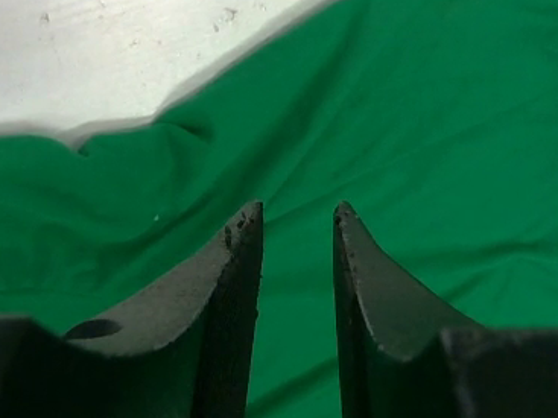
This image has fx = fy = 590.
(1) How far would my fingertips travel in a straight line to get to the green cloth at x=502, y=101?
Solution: About 220mm
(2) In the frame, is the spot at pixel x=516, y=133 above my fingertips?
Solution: Yes
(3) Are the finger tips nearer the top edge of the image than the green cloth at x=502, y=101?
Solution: No
